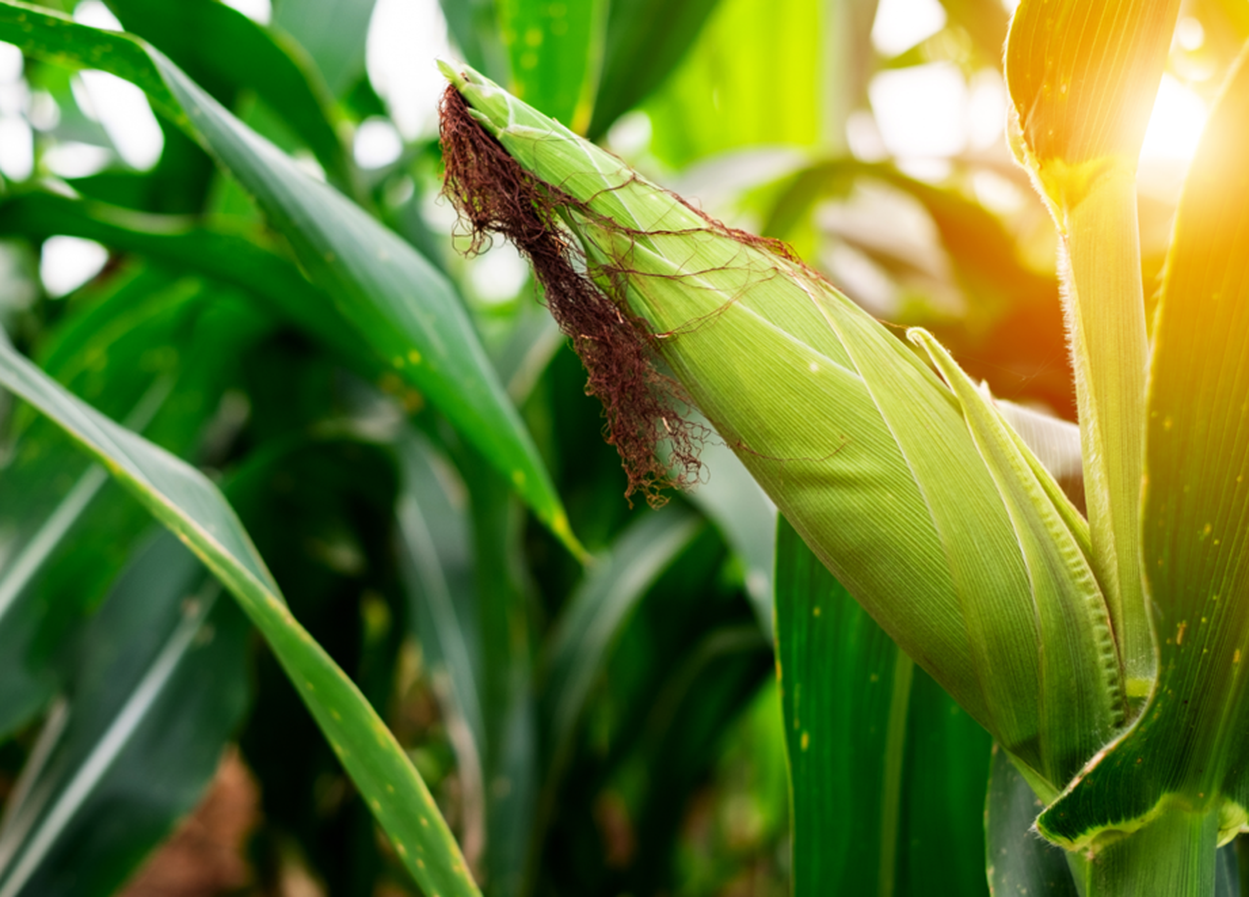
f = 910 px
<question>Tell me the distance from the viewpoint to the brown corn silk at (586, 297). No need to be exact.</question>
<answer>About 23 centimetres</answer>
